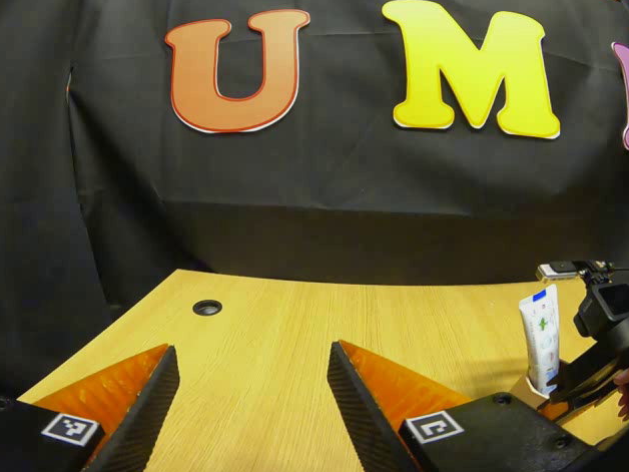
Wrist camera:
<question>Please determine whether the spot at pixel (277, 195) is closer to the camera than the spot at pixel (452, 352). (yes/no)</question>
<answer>no</answer>
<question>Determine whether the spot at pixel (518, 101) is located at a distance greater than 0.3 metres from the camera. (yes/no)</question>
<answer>yes</answer>
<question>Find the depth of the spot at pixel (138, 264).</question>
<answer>approx. 0.616 metres</answer>
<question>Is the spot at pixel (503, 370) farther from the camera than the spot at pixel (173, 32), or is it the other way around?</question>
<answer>the spot at pixel (173, 32)</answer>
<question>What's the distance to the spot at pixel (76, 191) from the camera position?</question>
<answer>approx. 0.509 metres</answer>
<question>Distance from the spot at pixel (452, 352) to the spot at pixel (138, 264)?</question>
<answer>approx. 0.629 metres</answer>
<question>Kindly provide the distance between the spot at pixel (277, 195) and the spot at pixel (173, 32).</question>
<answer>approx. 0.461 metres</answer>
